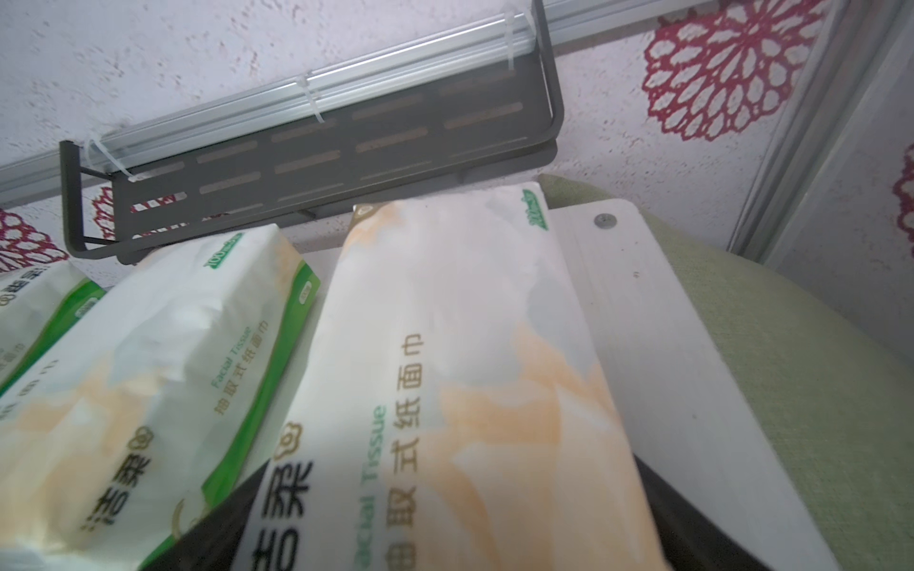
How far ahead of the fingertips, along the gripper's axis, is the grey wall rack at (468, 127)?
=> 26.5 cm.
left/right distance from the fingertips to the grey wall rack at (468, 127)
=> Right: 1.2 cm.
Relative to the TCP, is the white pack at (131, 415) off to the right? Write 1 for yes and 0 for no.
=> 0
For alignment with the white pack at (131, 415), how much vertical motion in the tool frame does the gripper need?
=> Up: 0.2 cm.
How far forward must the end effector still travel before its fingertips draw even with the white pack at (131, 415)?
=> 1.3 cm.
